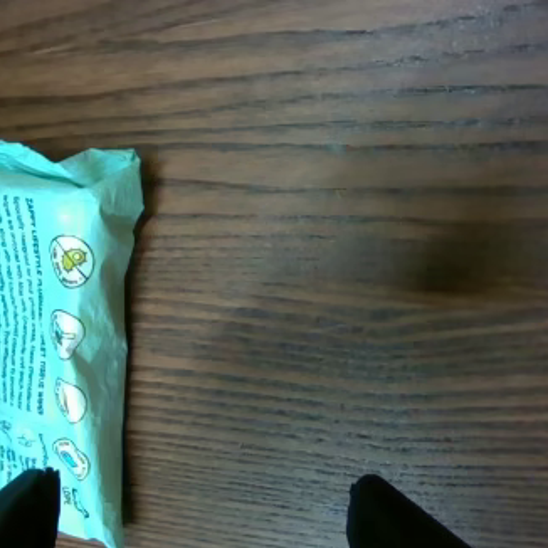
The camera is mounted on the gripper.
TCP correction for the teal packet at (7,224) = 4.9 centimeters to the left / 3.3 centimeters up
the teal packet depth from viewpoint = 13.4 centimeters
